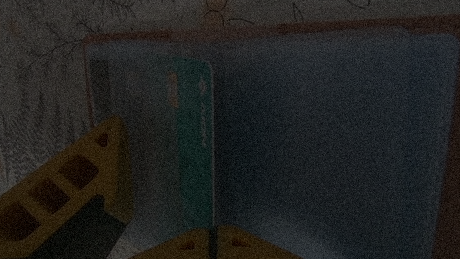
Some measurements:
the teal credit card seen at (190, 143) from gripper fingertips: 1.3 in
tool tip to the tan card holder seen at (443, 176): 2.5 in
